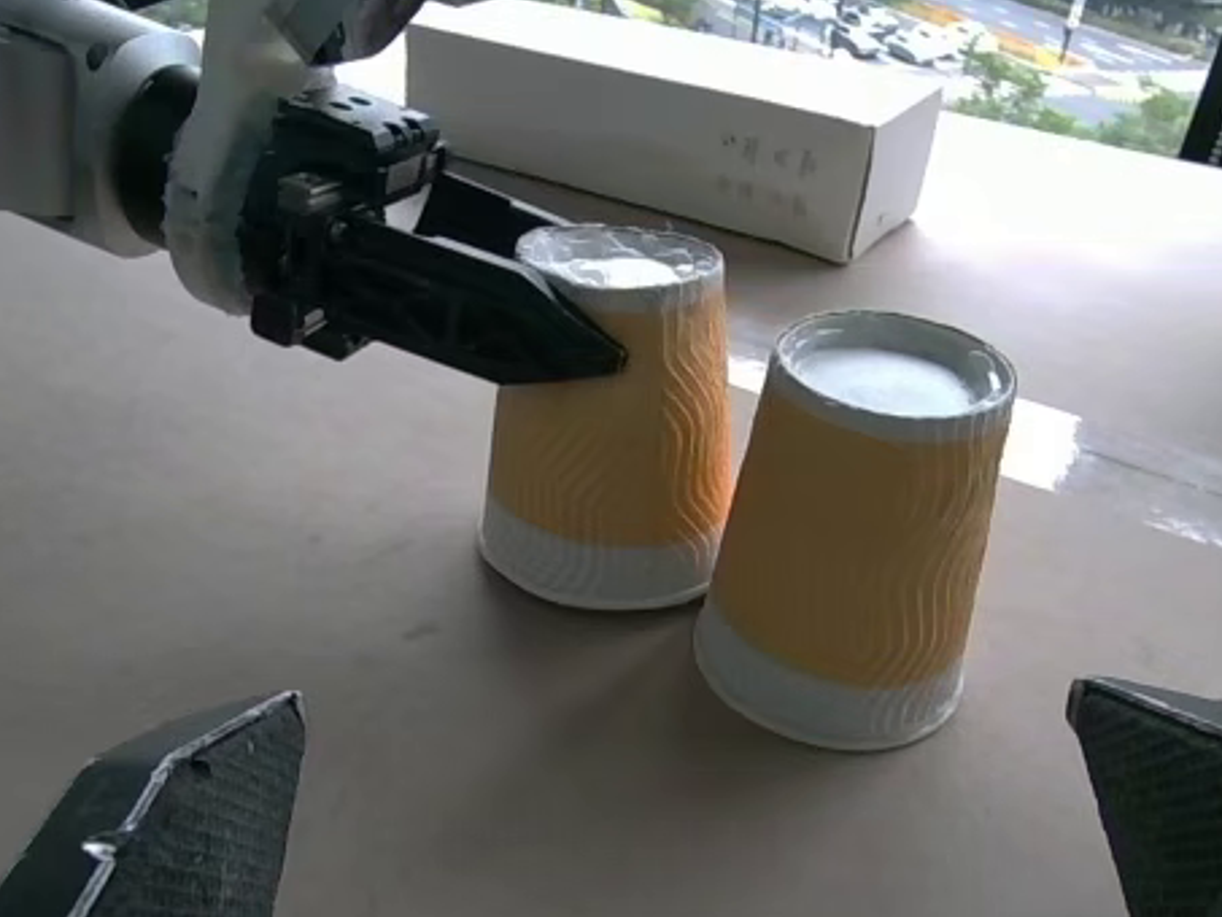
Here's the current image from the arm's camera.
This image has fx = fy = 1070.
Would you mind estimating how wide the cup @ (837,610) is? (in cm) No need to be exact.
Approximately 6 centimeters.

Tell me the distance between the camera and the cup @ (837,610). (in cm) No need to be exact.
Its depth is about 25 centimeters.

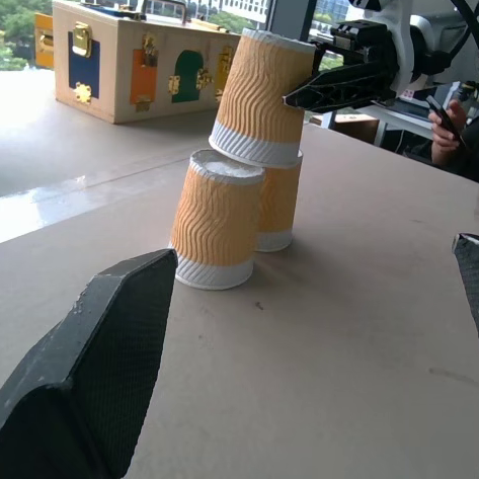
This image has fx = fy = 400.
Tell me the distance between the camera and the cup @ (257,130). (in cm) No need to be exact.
Its depth is about 30 centimeters.

